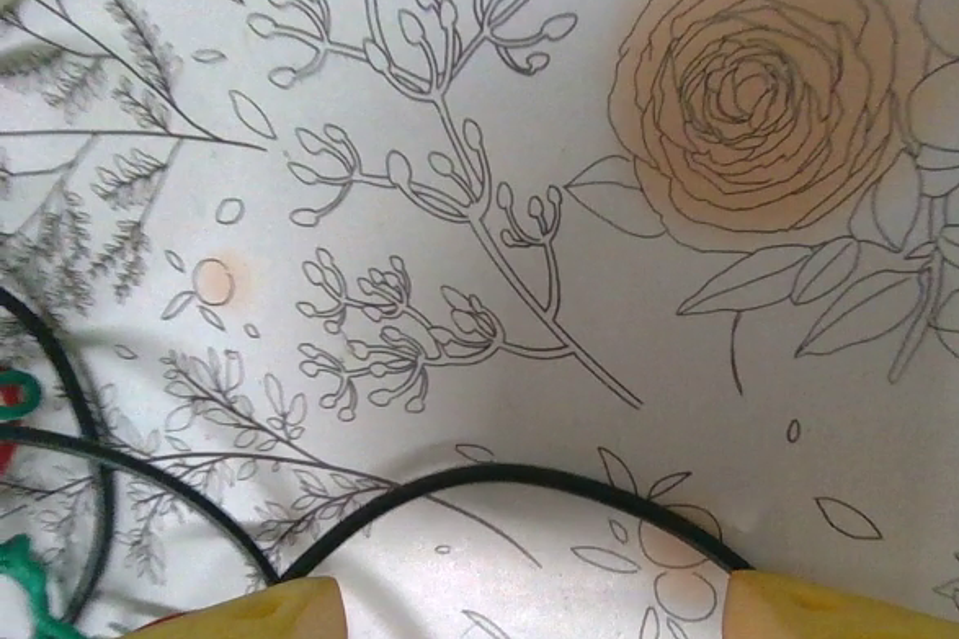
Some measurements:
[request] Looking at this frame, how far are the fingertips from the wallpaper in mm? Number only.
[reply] 58
